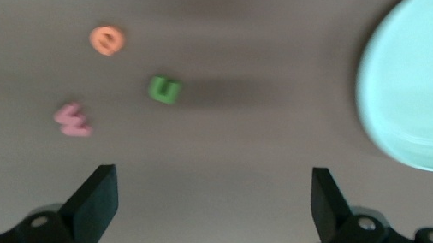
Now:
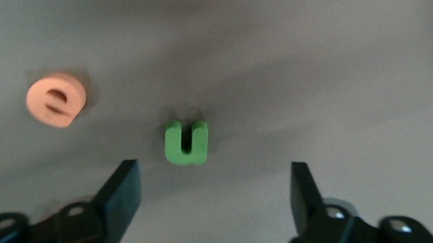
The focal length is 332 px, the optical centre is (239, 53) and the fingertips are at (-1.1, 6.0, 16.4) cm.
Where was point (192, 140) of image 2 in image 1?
[168, 89]
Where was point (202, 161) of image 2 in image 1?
[171, 101]
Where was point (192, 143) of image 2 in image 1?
[168, 90]
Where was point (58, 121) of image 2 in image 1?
[103, 51]
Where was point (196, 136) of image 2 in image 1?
[172, 88]
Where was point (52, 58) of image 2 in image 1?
[115, 18]
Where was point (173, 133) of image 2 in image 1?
[159, 81]
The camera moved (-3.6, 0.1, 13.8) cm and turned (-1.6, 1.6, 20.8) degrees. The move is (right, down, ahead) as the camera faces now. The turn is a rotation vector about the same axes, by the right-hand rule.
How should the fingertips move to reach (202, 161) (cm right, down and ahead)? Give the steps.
In image 1: (171, 101)
Lens distortion: small
Corrected for the turn = (171, 101) rotated by (1.6, -1.6, -20.8) degrees = (182, 115)
Parallax in y = 115 - 161 = -46 px
Pixels from centre = 115 - 53 = 62 px
Depth = (focal length · move down - pixels from centre · move ahead) / parallax = (332 · 0.1 - 62 · 13.8) / (-46) = (33.2 - 855.6) / (-46) = -822.4 / (-46) = 17.9 cm
Right of the camera = (x - centre x) · depth / focal length = (202 - 239) · 17.9 / 332 = -2.0 cm
Down from the camera = (y - centre y) · depth / focal length = (161 - 53) · 17.9 / 332 = 5.8 cm
Offset = (right, down, depth) - fingertips = (-2.0, 5.8, 17.9) - (-1.1, 6.0, 16.4) = (-0.9, -0.2, 1.5) cm
Between the fingers? no
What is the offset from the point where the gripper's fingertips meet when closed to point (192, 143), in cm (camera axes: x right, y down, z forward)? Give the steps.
In image 1: (168, 90)
Lens distortion: small
Corrected for the turn = (168, 90) rotated by (1.6, -1.6, -20.8) degrees = (175, 106)
Parallax in y = 106 - 143 = -37 px
Pixels from centre = 106 - 53 = 53 px
Depth = (focal length · move down - pixels from centre · move ahead) / parallax = (332 · 0.1 - 53 · 13.8) / (-37) = (33.2 - 731.4) / (-37) = -698.2 / (-37) = 18.9 cm
Right of the camera = (x - centre x) · depth / focal length = (192 - 239) · 18.9 / 332 = -2.7 cm
Down from the camera = (y - centre y) · depth / focal length = (143 - 53) · 18.9 / 332 = 5.1 cm
Offset = (right, down, depth) - fingertips = (-2.7, 5.1, 18.9) - (-1.1, 6.0, 16.4) = (-1.6, -0.9, 2.5) cm
Between the fingers? no
